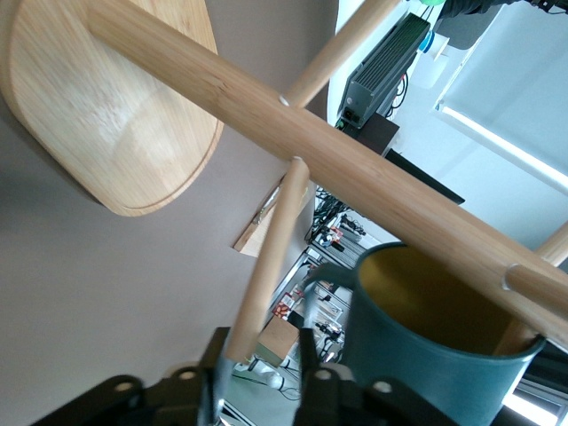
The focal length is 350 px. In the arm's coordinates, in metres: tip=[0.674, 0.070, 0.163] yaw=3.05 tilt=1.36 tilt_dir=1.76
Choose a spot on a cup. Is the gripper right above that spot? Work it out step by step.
Cup: pixel (456, 333)
Spot straight below the gripper: (27, 159)
Error right in the picture ≈ 0.058 m
Error up in the picture ≈ -0.001 m
Picture right, in the arm's axes = (cos(yaw), sin(yaw)) = (cos(3.05), sin(3.05)) = (-0.996, 0.091)
Picture up, in the arm's axes = (-sin(yaw), cos(yaw)) = (-0.091, -0.996)
Move = error right * picture right + error up * picture up = 0.058 * (-0.996, 0.091) + (-0.001) * (-0.091, -0.996) = (-0.058, 0.006) m
New position = tip + move = (0.674, 0.070) + (-0.058, 0.006) = (0.616, 0.076) m
Distance to move = sqrt((-0.058)^2 + 0.006^2) = 0.058 m
Lined up (within 0.02 m)? 0.058 >= 0.02, so no
